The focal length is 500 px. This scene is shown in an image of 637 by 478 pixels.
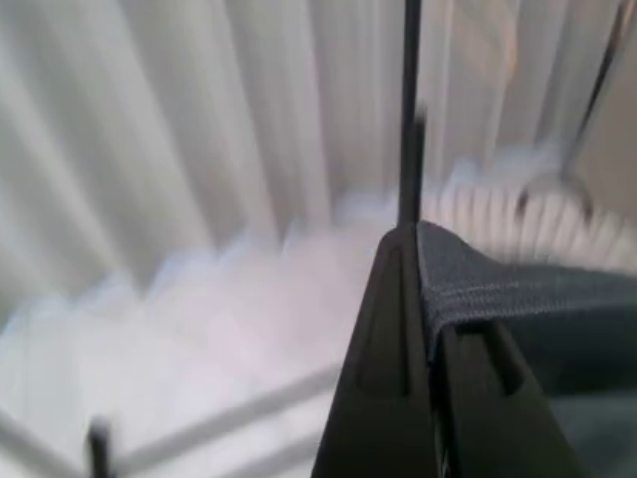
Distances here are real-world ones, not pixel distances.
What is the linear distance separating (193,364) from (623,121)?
1.427 metres

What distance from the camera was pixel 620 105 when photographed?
4.698ft

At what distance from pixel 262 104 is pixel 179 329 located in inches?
25.60

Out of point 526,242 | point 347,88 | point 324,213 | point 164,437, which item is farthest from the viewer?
point 324,213

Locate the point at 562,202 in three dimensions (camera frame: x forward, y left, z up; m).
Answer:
(0.939, -0.479, 0.072)

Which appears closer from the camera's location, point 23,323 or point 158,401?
point 158,401

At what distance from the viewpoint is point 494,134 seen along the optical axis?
5.412 ft

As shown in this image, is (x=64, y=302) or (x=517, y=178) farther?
(x=517, y=178)

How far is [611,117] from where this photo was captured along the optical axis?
1470 mm

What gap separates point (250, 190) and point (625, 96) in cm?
114.5

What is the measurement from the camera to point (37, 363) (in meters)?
1.394

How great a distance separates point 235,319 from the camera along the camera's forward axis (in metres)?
1.429

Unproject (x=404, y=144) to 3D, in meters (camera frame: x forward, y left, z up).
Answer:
(0.762, -0.134, 0.145)

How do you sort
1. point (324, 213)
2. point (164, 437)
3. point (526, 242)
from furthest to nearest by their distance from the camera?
point (324, 213) > point (164, 437) > point (526, 242)

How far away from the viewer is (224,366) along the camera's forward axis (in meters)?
1.322

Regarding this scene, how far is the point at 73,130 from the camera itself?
1.213 m

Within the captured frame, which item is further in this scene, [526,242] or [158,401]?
[158,401]

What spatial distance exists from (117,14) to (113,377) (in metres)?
0.860

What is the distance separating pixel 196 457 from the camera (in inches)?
45.38

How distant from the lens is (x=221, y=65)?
1227 millimetres

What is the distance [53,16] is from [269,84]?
0.469m

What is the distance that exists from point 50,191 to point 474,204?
1.023 metres

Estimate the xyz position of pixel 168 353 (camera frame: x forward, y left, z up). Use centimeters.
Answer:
(136.9, 39.1, -30.6)
